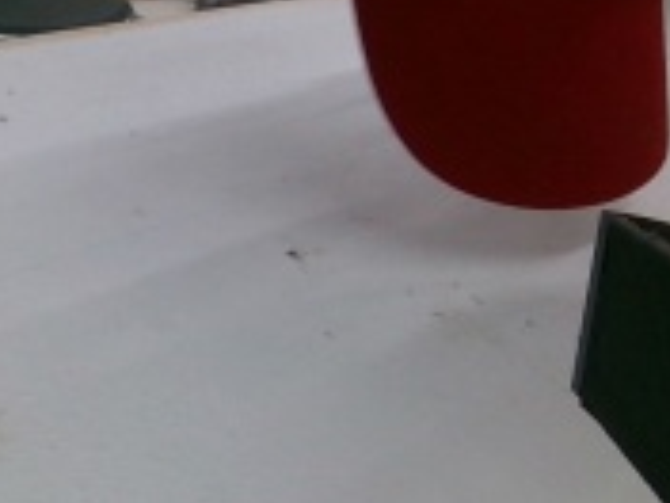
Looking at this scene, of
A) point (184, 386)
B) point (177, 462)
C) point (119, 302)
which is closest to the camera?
point (177, 462)

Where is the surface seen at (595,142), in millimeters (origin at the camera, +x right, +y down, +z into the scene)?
(78, -34, 274)

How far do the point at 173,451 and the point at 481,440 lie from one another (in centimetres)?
7.7

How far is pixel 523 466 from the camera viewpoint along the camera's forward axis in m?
0.211

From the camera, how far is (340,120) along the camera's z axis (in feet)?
1.301

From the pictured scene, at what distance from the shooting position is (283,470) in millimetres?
195

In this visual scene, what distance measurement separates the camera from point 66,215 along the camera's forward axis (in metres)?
0.280

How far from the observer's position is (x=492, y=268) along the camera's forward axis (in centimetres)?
29.4

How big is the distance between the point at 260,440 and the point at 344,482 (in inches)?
0.86

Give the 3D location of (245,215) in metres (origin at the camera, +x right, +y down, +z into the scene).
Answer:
(-0.033, -0.013, 0.300)

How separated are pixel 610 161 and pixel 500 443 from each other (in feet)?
0.360

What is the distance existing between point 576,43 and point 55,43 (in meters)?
0.298

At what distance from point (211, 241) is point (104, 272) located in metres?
0.042

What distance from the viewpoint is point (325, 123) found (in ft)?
1.271

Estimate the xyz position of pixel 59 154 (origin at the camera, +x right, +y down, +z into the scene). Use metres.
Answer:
(-0.112, -0.039, 0.321)

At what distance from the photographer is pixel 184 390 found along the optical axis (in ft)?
0.696

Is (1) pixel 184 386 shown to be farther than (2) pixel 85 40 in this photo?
No

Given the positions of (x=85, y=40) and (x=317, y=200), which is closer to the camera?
(x=317, y=200)

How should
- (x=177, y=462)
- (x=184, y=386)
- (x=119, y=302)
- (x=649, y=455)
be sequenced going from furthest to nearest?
(x=119, y=302)
(x=184, y=386)
(x=177, y=462)
(x=649, y=455)

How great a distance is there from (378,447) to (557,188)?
11.6 centimetres

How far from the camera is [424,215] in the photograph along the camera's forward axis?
1.051 feet

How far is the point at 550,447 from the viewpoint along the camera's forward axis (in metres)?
0.218

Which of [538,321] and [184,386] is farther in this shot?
[538,321]
